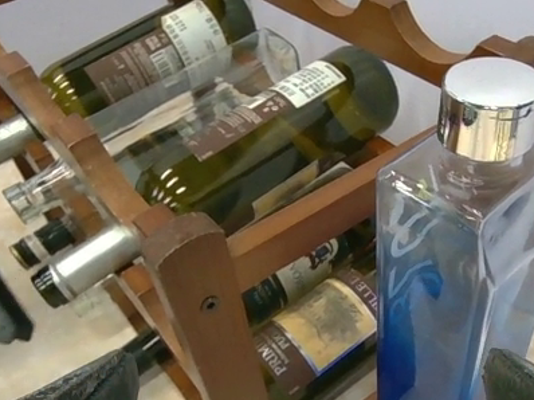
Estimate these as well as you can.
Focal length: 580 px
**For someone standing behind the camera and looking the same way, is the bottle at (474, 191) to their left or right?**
right

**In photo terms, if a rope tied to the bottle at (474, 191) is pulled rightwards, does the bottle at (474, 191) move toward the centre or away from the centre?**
away from the centre

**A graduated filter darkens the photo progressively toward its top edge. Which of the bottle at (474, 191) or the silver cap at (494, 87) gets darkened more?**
the silver cap

